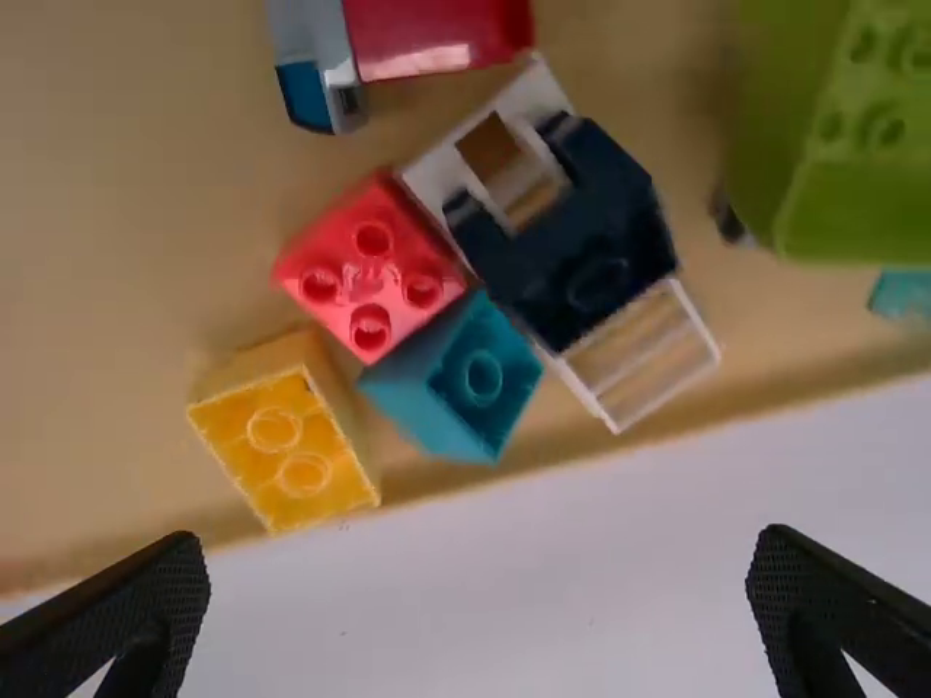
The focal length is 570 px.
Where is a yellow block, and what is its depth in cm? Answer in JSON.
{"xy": [272, 410], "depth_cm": 14.4}
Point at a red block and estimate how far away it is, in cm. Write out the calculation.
Location: (370, 269)
Endpoints: (315, 316), (432, 222)
Size in the image = √((432 - 315)² + (316 - 222)²) = 150 px
True size ≈ 3.5 cm
Depth = focal length · true size / size in the image = 570 · 3.5 / 150 = 13.3 cm
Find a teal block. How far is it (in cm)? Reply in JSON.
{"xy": [457, 386], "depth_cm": 14.6}
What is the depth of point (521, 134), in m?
0.121
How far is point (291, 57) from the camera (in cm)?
11.2
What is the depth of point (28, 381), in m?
0.151
